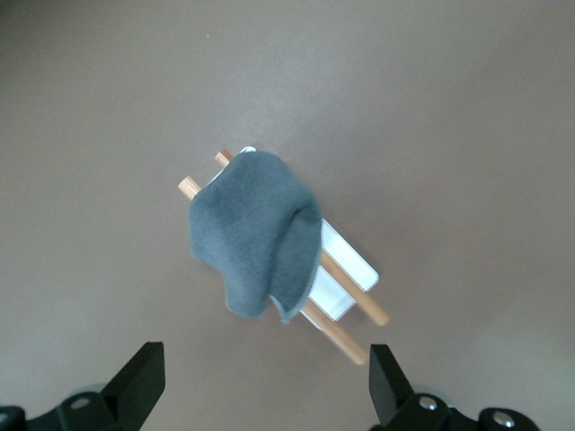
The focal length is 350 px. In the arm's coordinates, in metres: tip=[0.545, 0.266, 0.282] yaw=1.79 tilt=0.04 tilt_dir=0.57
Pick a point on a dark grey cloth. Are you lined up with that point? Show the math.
Dark grey cloth: at (256, 217)
Going straight down, the gripper lands at: (276, 268)
Gap right in the image: about -0.016 m
Gap up in the image: about 0.047 m
Image right, in the arm's axes = (cos(yaw), sin(yaw)) = (cos(1.79), sin(1.79)) = (-0.217, 0.976)
Image up, in the arm's axes = (-sin(yaw), cos(yaw)) = (-0.976, -0.217)
Move = gap right * image right + gap up * image up = -0.016 * (-0.217, 0.976) + 0.047 * (-0.976, -0.217) = (-0.042, -0.026) m
Target = tip + move = (0.545, 0.266) + (-0.042, -0.026) = (0.503, 0.240) m
Length of the move = sqrt((-0.042)^2 + (-0.026)^2) = 0.049 m
Lined up (within 0.02 m)? 0.049 >= 0.02, so no
